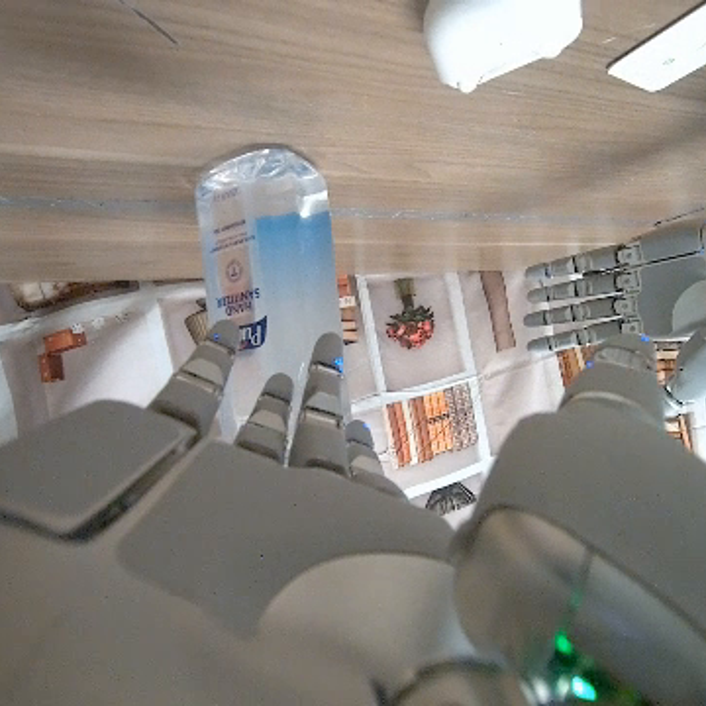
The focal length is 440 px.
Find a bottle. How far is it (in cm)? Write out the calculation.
Position in the image: (261, 197)
Edge pixels: (207, 297), (336, 284)
Apparent span = sqrt((336 - 207)**2 + (297 - 284)**2) = 130 px
Real span ~ 8.9 cm
Depth = focal length * real span / apparent span = 440 * 8.9 / 130 = 30.1 cm
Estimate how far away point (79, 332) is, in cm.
55.9
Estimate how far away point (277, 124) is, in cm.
26.3
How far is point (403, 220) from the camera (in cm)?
47.4
